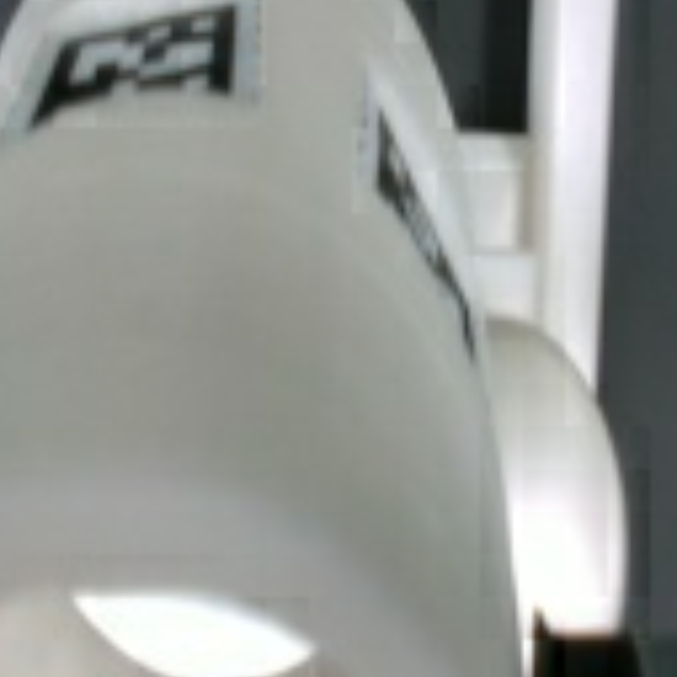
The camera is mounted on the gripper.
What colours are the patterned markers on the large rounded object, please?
Black and white

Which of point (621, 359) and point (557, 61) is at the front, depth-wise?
Point (557, 61)

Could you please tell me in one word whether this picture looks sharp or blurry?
Blurry

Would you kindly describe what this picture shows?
A blurry close-up shows a large, smooth, pale rounded object with patterned markers on it, and white structures against a dark background on the right.

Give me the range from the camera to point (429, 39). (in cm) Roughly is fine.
About 30 cm

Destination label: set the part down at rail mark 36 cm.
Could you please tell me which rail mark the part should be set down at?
The part should be set down at the 36 cm rail mark.

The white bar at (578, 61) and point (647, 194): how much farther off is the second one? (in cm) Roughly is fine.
About 4 cm

